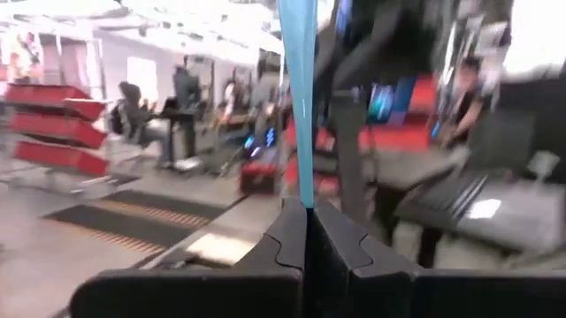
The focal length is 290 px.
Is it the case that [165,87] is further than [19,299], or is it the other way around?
[165,87]

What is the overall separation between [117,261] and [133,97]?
2759mm

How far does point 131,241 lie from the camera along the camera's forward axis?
92.39 inches

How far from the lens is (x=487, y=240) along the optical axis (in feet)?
2.240

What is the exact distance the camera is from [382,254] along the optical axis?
6.3 cm

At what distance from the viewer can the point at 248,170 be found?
3495 mm

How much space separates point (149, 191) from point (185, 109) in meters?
1.410

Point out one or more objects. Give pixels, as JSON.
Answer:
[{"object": "teal-handled utensil", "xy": [300, 98]}]

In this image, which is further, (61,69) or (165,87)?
(165,87)

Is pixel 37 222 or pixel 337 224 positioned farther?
pixel 37 222

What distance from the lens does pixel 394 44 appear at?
0.673 ft

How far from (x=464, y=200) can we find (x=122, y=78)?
4.432 m

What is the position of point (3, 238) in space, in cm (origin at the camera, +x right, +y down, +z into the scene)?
(-224.6, 61.1, 225.8)

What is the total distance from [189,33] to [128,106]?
4.574 feet

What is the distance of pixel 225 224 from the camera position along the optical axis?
9.021 ft

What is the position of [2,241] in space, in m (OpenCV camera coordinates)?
(-2.210, 0.627, 2.216)

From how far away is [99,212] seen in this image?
283.2 centimetres

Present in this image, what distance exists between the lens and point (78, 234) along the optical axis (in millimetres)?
2395
